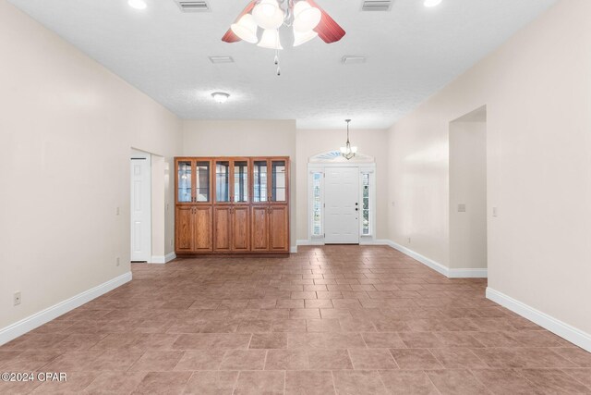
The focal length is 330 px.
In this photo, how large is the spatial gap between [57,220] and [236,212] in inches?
138

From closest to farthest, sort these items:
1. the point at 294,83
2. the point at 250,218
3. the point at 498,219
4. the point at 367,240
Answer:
the point at 498,219, the point at 294,83, the point at 250,218, the point at 367,240

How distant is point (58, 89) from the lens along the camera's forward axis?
3504mm

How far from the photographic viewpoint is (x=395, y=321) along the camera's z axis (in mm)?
3271

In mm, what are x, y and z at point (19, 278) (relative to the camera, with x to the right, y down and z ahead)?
(-2484, 732, 3006)

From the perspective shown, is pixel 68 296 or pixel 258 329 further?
pixel 68 296

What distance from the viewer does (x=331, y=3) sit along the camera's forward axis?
9.66ft

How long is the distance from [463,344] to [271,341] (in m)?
1.58

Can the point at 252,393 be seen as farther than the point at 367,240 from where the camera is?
No

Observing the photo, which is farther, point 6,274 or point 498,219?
point 498,219

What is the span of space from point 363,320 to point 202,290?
2.19 metres

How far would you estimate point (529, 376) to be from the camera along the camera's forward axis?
2252mm

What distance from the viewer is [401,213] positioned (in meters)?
7.53

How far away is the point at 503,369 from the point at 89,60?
516cm

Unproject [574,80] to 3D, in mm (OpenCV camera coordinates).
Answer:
(2336, -981, 2789)

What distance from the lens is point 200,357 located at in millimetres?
2545

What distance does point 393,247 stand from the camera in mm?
8047

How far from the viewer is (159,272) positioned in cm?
550

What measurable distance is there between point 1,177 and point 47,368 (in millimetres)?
1619

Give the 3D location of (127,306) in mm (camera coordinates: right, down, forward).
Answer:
(-1892, 1230, 3766)

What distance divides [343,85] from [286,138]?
238cm

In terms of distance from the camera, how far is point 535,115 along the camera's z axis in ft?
10.7

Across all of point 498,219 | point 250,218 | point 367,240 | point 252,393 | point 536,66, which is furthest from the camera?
point 367,240
